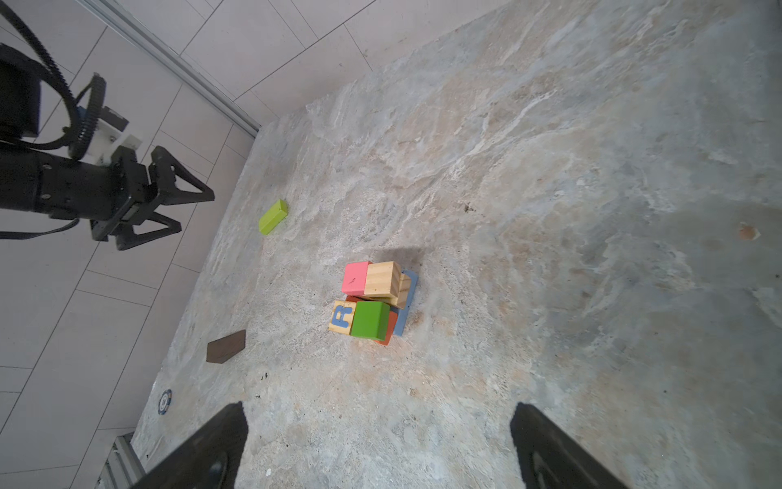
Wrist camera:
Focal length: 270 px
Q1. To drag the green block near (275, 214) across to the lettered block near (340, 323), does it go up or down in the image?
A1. down

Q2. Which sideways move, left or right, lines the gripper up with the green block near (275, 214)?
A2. left

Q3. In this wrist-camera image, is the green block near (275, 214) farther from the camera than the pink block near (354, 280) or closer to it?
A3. farther

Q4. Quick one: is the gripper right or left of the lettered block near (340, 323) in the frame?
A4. right

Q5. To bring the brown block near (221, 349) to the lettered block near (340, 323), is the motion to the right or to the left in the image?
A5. right

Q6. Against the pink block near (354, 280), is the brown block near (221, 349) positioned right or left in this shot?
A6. left

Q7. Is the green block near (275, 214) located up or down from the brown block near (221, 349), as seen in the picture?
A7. up

